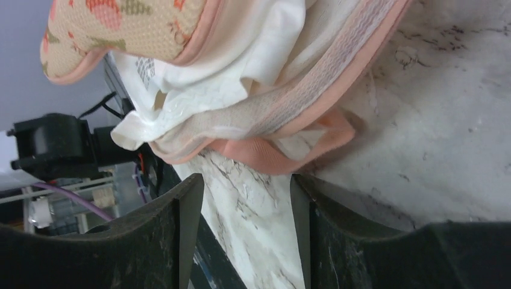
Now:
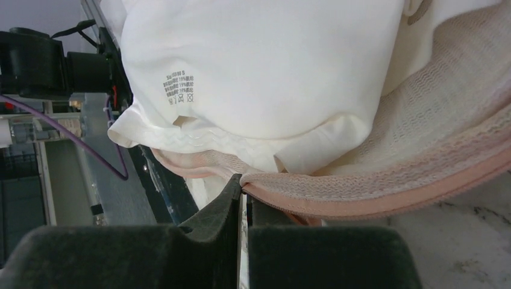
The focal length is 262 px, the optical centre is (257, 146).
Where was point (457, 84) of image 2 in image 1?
out of view
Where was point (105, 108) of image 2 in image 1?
[134, 175]
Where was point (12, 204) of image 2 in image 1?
hidden
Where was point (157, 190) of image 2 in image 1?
[195, 262]
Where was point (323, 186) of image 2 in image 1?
moved
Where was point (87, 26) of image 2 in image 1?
[110, 97]
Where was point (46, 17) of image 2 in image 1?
[76, 98]
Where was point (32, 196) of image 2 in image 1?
hidden
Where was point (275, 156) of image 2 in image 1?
moved
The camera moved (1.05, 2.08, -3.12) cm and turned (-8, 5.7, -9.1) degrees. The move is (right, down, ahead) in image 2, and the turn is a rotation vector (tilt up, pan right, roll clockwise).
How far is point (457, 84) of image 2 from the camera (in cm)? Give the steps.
Match in image 1: out of view, so can't triangulate
Depth by eye ≈ 9.4 cm
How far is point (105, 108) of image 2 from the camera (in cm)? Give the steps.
Match in image 1: (134, 175)
Lens distortion: small
With the camera's turn undone = (134, 175) rotated by (8, -5.7, 9.1) degrees = (100, 116)
Disparity in y = 116 − 108 = 8 px, too small to triangulate
Depth by eye ≈ 50.7 cm
